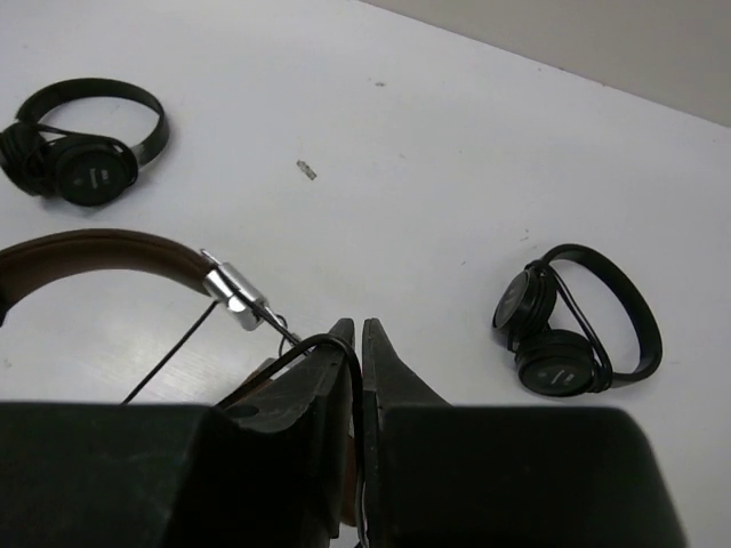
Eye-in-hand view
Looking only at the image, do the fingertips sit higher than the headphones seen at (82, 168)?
no
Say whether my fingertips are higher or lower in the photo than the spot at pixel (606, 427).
higher
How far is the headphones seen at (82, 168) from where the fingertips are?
402 mm
